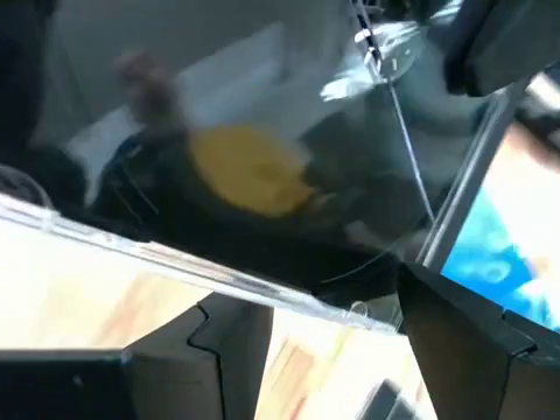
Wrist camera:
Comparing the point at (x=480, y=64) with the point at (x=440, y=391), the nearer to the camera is the point at (x=440, y=391).
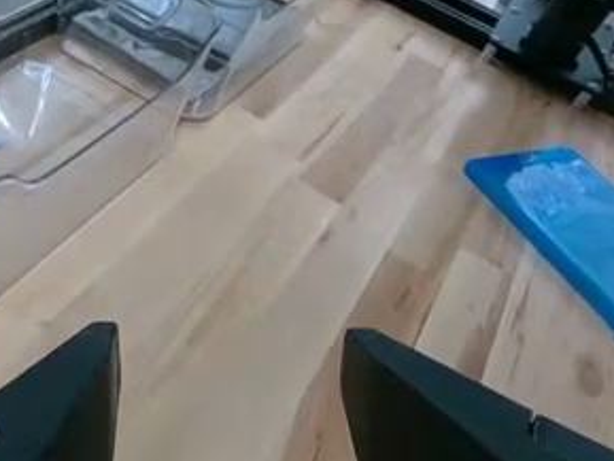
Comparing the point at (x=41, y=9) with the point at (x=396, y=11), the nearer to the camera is the point at (x=41, y=9).
